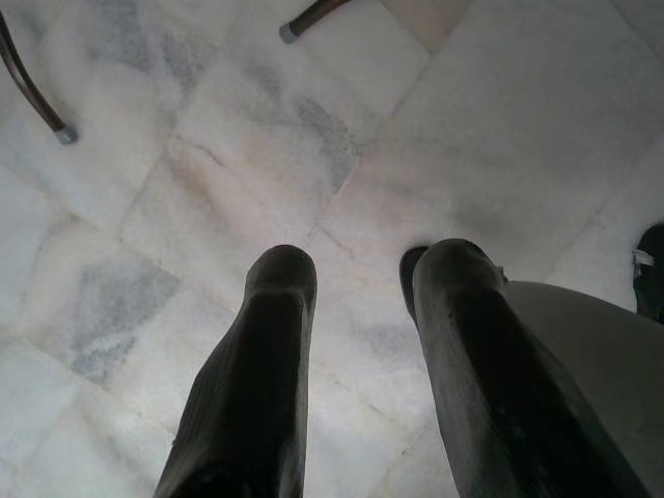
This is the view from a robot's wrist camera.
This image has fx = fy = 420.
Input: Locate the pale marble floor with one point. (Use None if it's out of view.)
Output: (x=206, y=187)
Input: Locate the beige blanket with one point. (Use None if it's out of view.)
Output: None
